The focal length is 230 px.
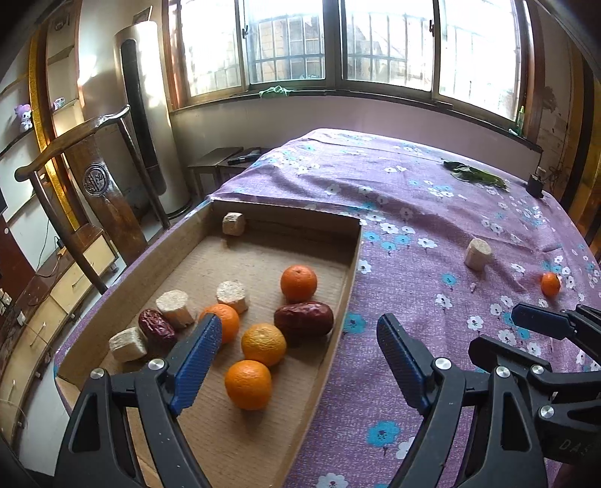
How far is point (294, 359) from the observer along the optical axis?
0.557 ft

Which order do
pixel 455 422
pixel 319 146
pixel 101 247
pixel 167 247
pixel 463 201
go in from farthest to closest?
1. pixel 101 247
2. pixel 319 146
3. pixel 463 201
4. pixel 167 247
5. pixel 455 422

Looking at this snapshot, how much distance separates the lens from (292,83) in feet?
4.103

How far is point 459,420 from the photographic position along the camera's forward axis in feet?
0.376

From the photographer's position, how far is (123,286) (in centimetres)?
18.4

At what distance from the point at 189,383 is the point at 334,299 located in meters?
0.165

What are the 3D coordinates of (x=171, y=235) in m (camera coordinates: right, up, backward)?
(-0.153, 0.021, -0.244)

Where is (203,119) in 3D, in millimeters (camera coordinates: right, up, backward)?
(-752, 1041, -1471)

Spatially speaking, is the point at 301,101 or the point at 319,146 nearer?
the point at 319,146

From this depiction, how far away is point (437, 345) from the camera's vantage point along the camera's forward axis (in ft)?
0.556

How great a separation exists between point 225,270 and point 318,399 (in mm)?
176

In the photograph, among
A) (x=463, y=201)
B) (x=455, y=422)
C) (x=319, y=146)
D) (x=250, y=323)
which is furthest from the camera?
(x=319, y=146)

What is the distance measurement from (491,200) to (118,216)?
3.315 ft

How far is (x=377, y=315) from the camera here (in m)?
0.203

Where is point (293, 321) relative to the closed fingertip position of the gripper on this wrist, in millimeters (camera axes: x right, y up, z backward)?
(-5, -18, -42)

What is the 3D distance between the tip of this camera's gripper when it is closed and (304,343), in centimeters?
6.4

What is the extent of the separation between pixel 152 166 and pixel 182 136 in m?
0.402

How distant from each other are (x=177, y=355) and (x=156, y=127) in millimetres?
1879

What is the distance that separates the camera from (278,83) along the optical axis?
4.193 feet

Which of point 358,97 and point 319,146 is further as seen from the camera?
point 358,97

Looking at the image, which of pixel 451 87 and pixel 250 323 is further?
pixel 451 87

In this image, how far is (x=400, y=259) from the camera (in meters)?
0.256

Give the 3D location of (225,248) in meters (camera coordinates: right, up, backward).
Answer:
(-0.092, 0.006, -0.275)

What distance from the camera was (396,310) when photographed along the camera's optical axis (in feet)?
0.675

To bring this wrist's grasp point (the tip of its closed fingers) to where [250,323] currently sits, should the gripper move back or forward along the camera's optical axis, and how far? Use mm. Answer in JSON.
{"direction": "forward", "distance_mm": 64}

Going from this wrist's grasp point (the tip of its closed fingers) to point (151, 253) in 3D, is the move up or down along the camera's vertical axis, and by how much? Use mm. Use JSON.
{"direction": "up", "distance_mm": 34}

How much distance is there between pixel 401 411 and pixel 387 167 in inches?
18.09
